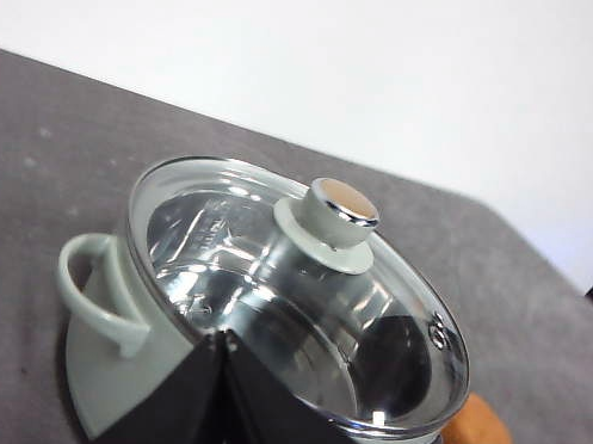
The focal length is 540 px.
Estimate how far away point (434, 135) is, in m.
1.065
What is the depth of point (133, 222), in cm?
30.2
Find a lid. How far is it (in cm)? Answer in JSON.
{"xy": [245, 278], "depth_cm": 46.0}
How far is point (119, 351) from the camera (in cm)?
28.5
